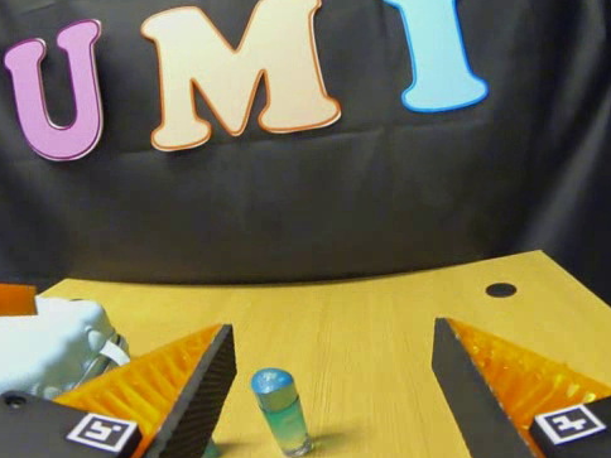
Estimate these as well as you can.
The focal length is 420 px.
What distance separates the blue-capped bottle @ (283, 411) from the camera? (Unit: m) Tell me briefly. Estimated at 0.361 metres.
Given the spot at (415, 13) and the spot at (301, 419), return the one farther from the camera. Answer in a sentence. That would be the spot at (415, 13).
For the log: distance between the spot at (354, 343) and the blue-capped bottle @ (283, 411)? (Unit: m) Tell me briefly. 0.274 metres or so.
Of the two, the spot at (37, 28) and the spot at (354, 343), which is closest to the camera? Answer in a sentence. The closer one is the spot at (354, 343).
So how far is the spot at (599, 357) from the spot at (415, 13)? (Unit: m) Answer in a sentence. That's roughly 0.768 metres.
which of the spot at (85, 183) and the spot at (599, 357) does the camera see from farther away
Tell me briefly. Looks like the spot at (85, 183).
How far does the spot at (487, 13) lie from the point of view of this shot? (Unit: m) Tell me briefly. Maybe 0.676 metres.
I need the actual distance from the spot at (85, 183) to the spot at (37, 28), not the on-screen one. (Unit: m) Answer in a sentence. I'd say 0.457 metres.
